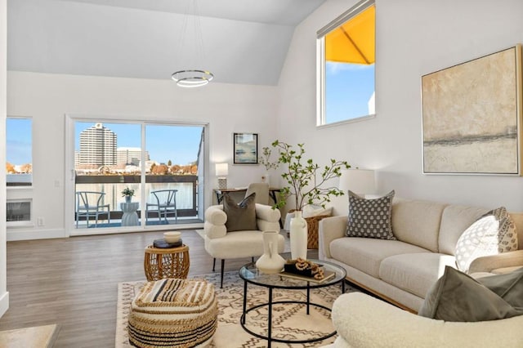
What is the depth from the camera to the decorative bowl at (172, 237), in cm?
344.7
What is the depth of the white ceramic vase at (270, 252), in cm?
263.3
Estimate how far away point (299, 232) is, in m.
2.801
